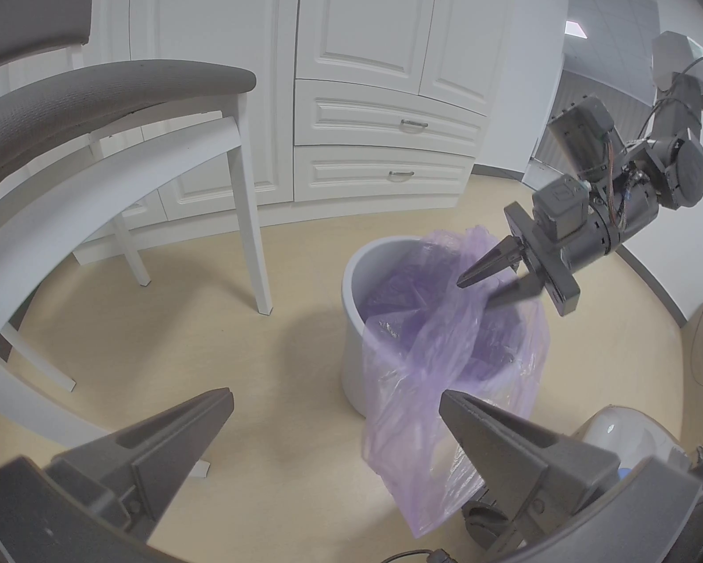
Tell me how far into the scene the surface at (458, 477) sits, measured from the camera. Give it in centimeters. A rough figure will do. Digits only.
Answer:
29
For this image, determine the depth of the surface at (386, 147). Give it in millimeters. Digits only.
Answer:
696
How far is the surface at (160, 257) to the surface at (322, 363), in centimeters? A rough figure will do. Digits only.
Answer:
59
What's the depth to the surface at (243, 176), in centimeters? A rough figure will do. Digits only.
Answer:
27
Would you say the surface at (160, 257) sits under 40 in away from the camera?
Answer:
Yes.
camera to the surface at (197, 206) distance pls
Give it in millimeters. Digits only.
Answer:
570
